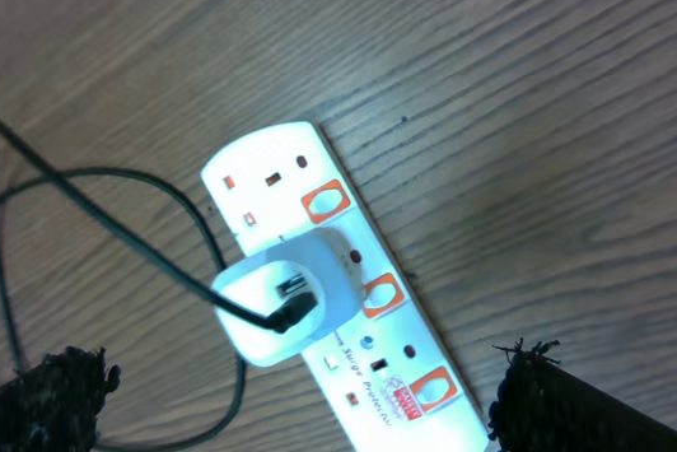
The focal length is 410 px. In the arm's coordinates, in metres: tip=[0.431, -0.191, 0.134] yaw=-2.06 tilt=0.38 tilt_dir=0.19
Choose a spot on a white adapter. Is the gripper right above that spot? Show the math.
White adapter: pixel (298, 268)
Spot straight below the gripper: (358, 269)
Offset right in the picture ≈ -0.023 m
Offset up in the picture ≈ 0.003 m
Picture right, in the arm's axes = (cos(yaw), sin(yaw)) = (cos(-2.06), sin(-2.06)) = (-0.470, -0.883)
Picture up, in the arm's axes = (-sin(yaw), cos(yaw)) = (0.883, -0.470)
Move = offset right * picture right + offset up * picture up = -0.023 * (-0.470, -0.883) + 0.003 * (0.883, -0.470) = (0.013, 0.019) m
Target = tip + move = (0.431, -0.191) + (0.013, 0.019) = (0.444, -0.172) m
Distance to move = sqrt(0.013^2 + 0.019^2) = 0.023 m
Lined up (within 0.02 m)? 0.023 >= 0.02, so no
